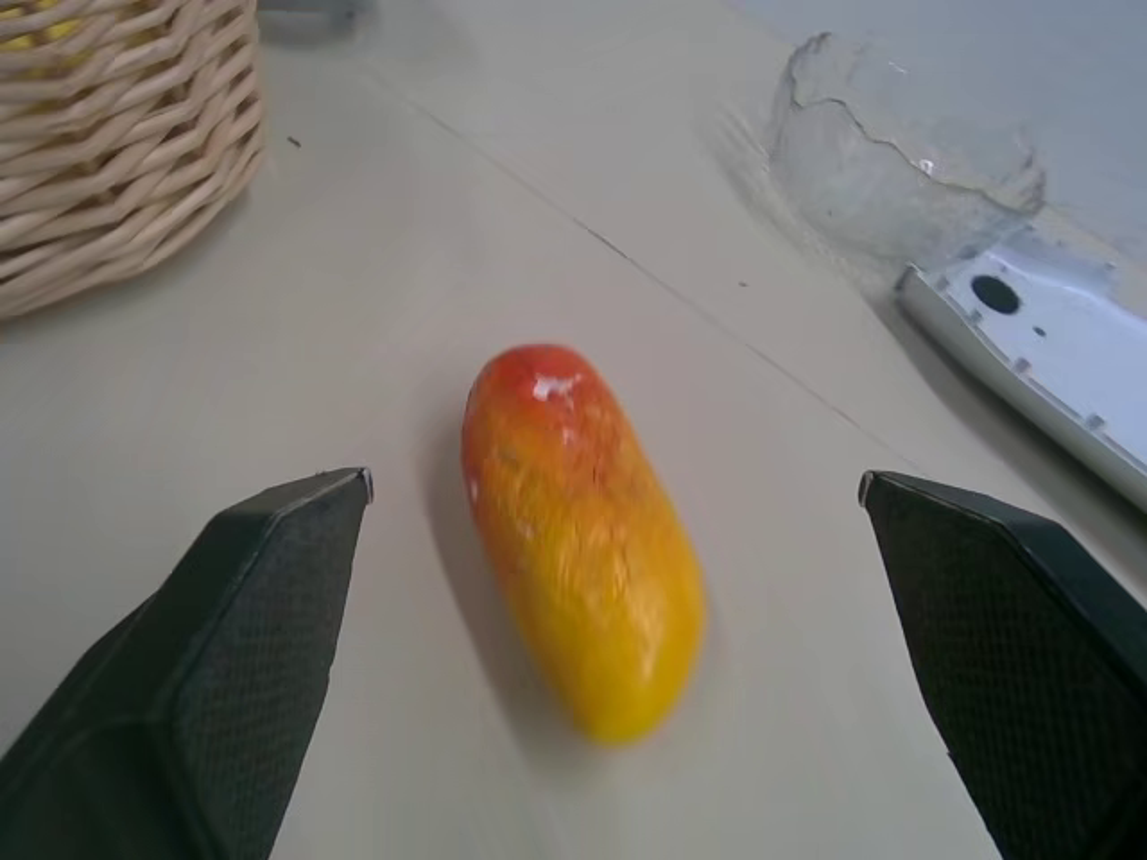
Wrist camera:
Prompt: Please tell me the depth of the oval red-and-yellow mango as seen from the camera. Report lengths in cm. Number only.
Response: 18.2

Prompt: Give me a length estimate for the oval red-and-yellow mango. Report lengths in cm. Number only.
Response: 11.1

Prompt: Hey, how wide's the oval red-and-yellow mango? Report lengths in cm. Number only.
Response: 5.4

